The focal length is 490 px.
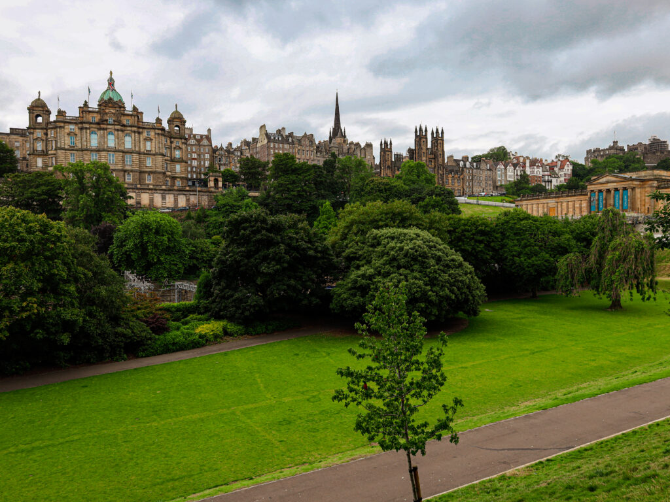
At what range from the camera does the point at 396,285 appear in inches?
1222

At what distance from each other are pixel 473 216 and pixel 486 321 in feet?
53.9

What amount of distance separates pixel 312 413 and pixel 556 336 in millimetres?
18651

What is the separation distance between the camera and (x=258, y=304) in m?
31.8

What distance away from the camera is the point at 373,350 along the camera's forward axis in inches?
426

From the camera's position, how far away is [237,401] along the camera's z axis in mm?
20344

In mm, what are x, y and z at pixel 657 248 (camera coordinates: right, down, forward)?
(9323, -85, 14188)

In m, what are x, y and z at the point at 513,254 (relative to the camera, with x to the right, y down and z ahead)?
(16.08, 0.32, 44.06)

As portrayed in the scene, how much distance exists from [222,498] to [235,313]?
20071mm

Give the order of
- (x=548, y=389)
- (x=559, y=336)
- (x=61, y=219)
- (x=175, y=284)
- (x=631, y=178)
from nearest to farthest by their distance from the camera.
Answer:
(x=548, y=389)
(x=559, y=336)
(x=175, y=284)
(x=61, y=219)
(x=631, y=178)

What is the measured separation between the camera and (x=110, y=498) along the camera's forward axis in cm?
1296

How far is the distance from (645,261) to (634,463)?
29414 millimetres

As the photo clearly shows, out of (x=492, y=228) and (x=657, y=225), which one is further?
(x=492, y=228)

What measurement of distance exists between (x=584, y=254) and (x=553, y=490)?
136ft

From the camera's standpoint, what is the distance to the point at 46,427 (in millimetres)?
17719

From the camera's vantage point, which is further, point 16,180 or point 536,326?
point 16,180

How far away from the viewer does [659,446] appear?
39.5ft

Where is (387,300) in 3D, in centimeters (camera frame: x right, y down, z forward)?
(118, 112, 1112)

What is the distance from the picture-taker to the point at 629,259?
35.9m

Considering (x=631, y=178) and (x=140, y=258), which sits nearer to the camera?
(x=140, y=258)

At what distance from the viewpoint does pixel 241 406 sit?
19.8 meters

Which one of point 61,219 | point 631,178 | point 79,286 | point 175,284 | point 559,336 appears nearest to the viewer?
point 79,286

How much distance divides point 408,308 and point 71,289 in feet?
60.4
